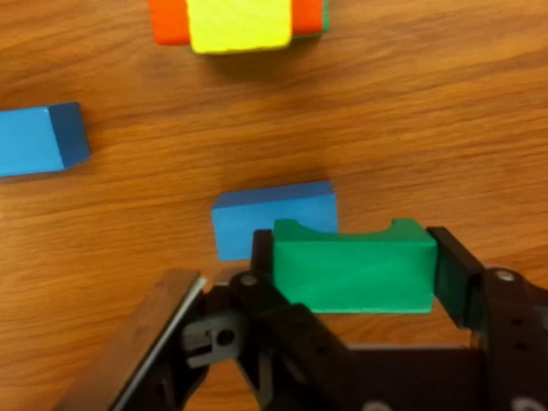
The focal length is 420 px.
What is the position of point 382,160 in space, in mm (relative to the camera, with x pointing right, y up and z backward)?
(60, 25, -228)

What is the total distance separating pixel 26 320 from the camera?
26.6cm

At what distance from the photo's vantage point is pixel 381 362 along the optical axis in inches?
3.52

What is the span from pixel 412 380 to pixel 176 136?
0.589ft

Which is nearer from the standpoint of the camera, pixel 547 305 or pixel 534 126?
pixel 547 305

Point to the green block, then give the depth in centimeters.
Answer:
(357, 280), 16.0 centimeters

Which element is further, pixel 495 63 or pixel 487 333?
pixel 495 63

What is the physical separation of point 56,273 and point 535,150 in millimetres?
283

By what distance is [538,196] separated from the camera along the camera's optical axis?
23.1 cm

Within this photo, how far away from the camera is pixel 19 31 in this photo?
0.700 ft

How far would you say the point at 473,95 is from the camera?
0.215 meters

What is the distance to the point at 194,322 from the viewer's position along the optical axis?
0.361 ft

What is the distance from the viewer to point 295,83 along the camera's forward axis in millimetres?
217

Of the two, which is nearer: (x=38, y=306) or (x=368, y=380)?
(x=368, y=380)

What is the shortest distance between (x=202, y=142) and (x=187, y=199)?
0.034 meters

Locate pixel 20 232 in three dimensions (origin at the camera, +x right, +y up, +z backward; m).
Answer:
(-0.148, -0.016, -0.248)

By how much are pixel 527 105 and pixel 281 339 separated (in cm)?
19.9

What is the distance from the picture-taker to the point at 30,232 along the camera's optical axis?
0.812 feet
